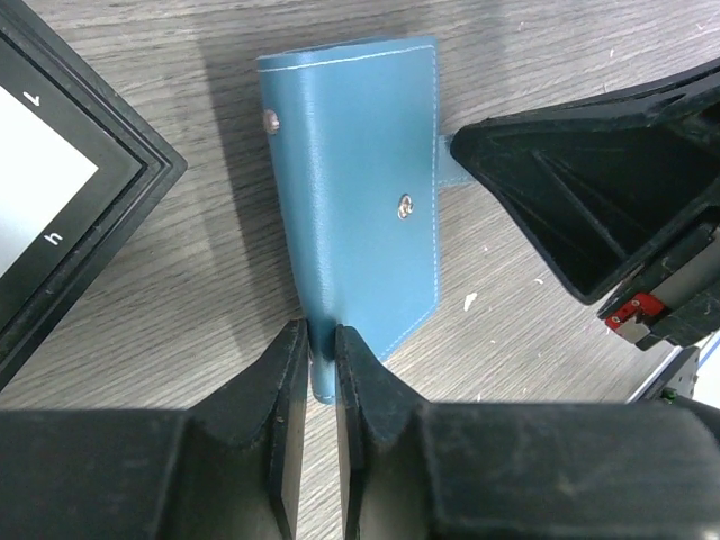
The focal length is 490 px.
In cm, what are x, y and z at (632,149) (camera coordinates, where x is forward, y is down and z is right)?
(14.4, -3.5, 7.8)

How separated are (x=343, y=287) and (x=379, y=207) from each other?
28 mm

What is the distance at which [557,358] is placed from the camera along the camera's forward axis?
1.078 ft

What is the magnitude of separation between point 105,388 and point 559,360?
0.285m

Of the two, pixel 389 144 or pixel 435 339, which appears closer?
pixel 389 144

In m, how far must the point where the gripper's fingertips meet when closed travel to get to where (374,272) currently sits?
0.027

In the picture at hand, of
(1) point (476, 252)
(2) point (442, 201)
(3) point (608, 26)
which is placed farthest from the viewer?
(3) point (608, 26)

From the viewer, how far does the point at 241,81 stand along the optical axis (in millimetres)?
144

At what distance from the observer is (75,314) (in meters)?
0.127

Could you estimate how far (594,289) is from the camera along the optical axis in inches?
6.43

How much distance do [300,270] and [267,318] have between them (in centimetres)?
4.1

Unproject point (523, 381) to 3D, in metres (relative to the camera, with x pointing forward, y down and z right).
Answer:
(0.304, 0.069, 0.100)

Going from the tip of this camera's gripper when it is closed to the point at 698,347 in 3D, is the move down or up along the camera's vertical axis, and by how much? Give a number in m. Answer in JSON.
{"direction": "down", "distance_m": 0.065}

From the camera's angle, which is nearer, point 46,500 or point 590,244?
point 46,500

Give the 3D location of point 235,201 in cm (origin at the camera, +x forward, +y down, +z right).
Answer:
(15.2, -2.2, -3.9)

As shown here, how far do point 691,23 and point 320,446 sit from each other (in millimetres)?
381

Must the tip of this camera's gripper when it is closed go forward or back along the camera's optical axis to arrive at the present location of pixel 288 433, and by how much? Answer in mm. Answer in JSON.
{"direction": "back", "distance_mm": 58}

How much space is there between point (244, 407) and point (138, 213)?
59mm

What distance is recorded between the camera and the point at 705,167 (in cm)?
13.0

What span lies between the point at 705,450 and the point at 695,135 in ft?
0.386

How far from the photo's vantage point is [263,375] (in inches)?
3.85

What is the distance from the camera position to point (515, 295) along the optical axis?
0.276 meters

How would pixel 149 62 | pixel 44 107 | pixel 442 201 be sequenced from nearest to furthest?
pixel 44 107
pixel 149 62
pixel 442 201

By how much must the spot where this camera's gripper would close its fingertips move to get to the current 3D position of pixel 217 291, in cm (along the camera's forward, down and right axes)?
(0.6, -1.2, -3.3)

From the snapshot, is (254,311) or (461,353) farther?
(461,353)

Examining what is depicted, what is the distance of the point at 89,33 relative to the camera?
0.115 metres

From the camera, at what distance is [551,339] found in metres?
0.317
